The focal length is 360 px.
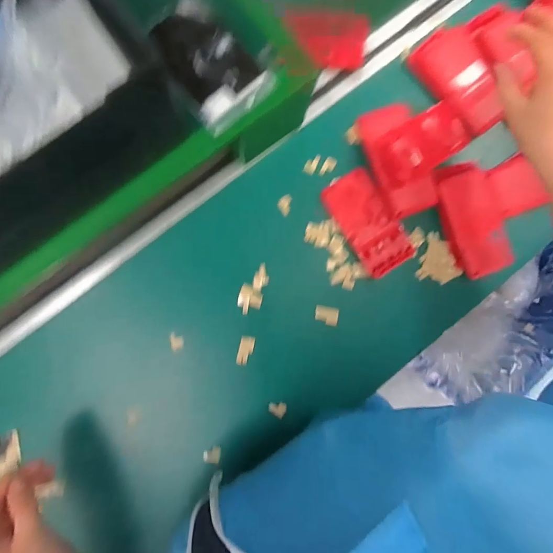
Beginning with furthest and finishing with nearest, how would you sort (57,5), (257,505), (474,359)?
(474,359) > (257,505) > (57,5)

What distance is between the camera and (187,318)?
1.660ft

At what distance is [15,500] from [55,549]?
62 millimetres

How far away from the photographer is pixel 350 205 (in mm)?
431

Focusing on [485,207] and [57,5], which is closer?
[57,5]

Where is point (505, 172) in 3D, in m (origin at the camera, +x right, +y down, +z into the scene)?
(0.276, -0.126, 0.435)

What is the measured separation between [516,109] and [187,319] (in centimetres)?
44.3

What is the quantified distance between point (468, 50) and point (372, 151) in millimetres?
176

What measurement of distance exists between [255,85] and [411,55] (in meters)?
0.245

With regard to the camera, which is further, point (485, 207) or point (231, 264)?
point (231, 264)

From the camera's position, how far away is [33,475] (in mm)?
328

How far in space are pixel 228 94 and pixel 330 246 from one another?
19.9 centimetres

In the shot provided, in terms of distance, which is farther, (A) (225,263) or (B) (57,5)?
(A) (225,263)

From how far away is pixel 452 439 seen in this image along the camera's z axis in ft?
0.796

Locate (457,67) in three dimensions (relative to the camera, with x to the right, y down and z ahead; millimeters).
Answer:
(218, -250, 433)

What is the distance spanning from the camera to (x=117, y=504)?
1.401ft

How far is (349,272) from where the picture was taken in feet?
1.412

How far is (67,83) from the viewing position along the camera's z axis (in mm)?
237

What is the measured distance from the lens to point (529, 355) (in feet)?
2.008

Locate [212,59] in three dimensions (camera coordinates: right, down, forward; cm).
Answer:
(-5.6, -19.1, 31.8)

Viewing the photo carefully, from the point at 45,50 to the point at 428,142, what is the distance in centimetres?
37.2

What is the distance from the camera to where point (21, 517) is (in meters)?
0.308

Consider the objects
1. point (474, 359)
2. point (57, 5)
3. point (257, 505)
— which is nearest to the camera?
point (57, 5)
